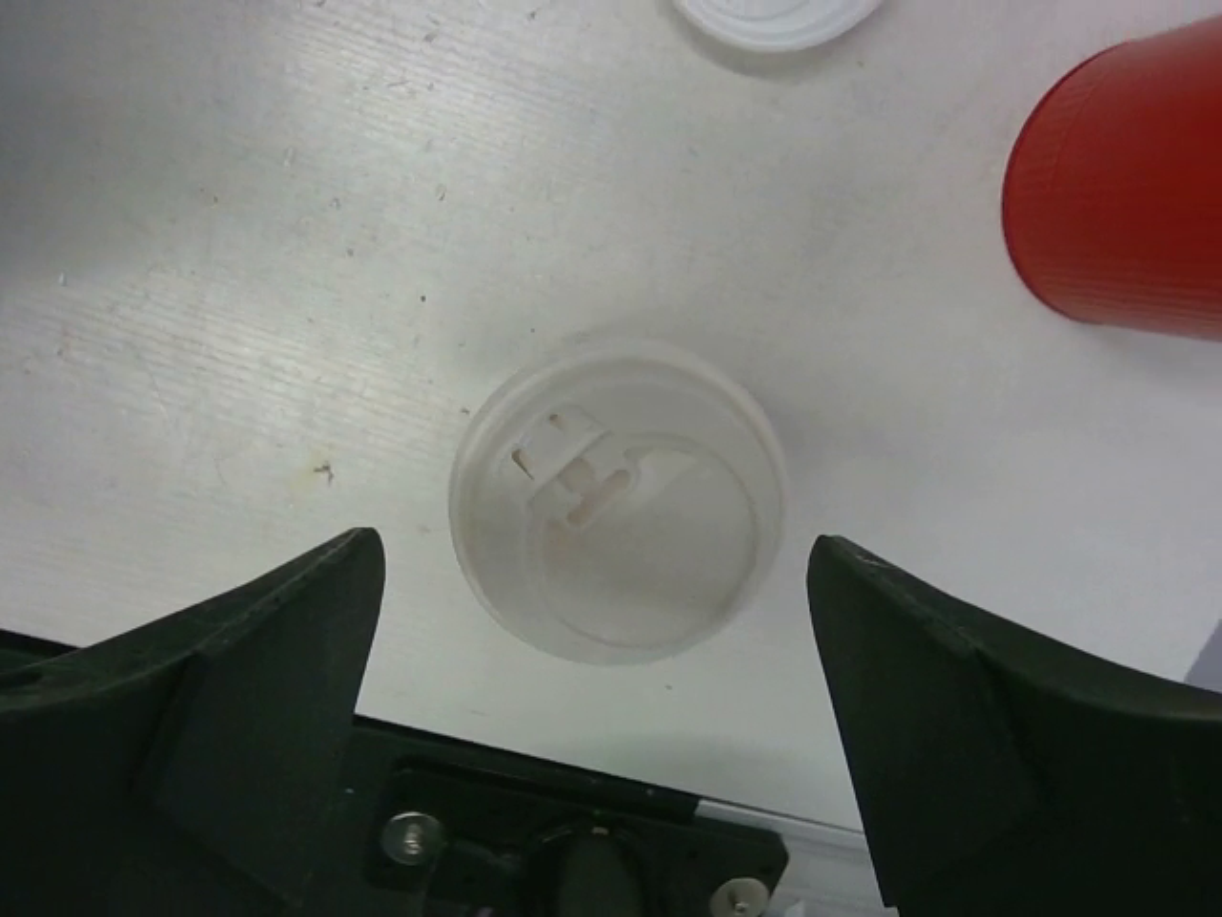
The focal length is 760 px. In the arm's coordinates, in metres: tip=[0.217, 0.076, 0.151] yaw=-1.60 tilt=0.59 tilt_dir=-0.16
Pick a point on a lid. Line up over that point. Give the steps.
Lid: at (615, 501)
Where the gripper would land: (581, 492)
Offset right in the image ≈ 0.008 m
Offset up in the image ≈ -0.003 m
Image right, in the arm's axes = (cos(yaw), sin(yaw)) = (cos(-1.60), sin(-1.60)) = (-0.029, -1.000)
Image up, in the arm's axes = (-sin(yaw), cos(yaw)) = (1.000, -0.029)
Move = offset right · image right + offset up · image up = 0.008 · (-0.029, -1.000) + (-0.003) · (1.000, -0.029) = (-0.003, -0.008) m
Target = tip + move = (0.217, 0.076) + (-0.003, -0.008) = (0.214, 0.068) m
Length of the move = √((-0.003)² + (-0.008)²) = 0.009 m
Lined up already (within 0.02 m)? 0.009 < 0.02, so yes
